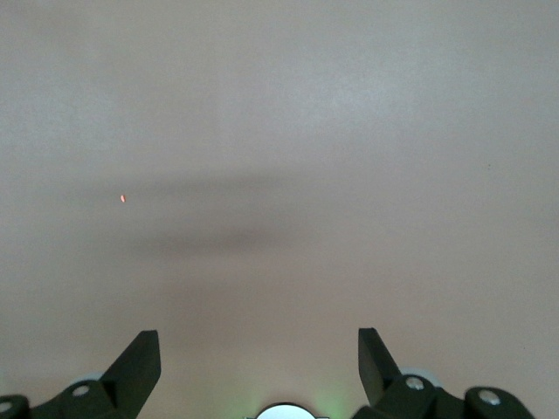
Tell me the distance between the camera and point (311, 76). Measure in centimeters. Digits only.
Answer:
57.3
How far back from the lens is point (455, 208)? Measure in centimeters. Digits only.
Answer:
61.4
what depth is point (332, 158) at
Measure in centimeters. Digits only.
Answer:
60.4
Point (155, 92) and point (455, 208): distance? Measure in centimeters. Digits only.
Answer:
57.6
Check: point (522, 293) nearer than 100 cm to camera? Write 1 for yes and 0 for no.
Answer:
1
